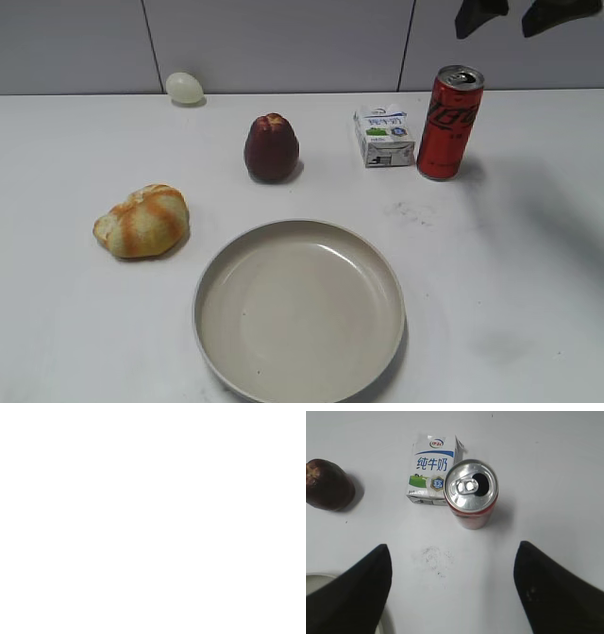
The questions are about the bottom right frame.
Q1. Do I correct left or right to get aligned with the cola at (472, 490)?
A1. Right, I think.

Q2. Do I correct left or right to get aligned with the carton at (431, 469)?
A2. Left, I think.

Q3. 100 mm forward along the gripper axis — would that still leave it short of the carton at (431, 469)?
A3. Yes.

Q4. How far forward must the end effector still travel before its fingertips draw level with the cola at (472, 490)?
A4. It's 10.9 cm.

